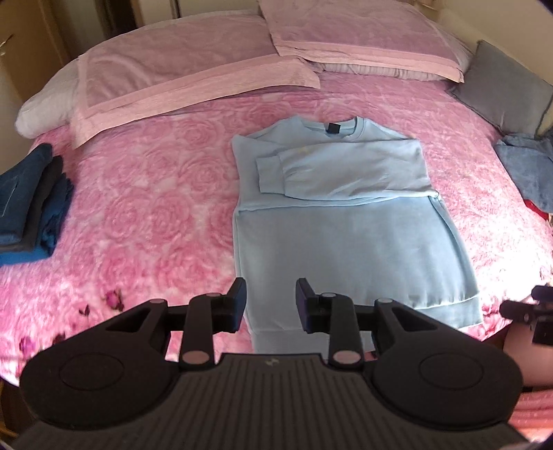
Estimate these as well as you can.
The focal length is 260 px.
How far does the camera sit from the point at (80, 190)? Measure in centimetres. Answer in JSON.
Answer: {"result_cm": 52}
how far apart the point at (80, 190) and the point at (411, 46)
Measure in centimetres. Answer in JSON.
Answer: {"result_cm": 112}
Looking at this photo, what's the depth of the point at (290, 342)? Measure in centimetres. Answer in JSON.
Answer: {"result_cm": 36}
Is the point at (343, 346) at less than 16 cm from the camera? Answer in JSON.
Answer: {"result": true}
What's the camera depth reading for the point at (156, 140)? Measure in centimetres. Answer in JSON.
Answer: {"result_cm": 61}
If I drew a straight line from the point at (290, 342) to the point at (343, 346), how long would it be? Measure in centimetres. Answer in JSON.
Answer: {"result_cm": 33}
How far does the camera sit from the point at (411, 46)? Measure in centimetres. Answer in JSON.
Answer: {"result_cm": 65}
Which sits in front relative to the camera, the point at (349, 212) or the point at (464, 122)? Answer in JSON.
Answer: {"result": "point at (349, 212)"}
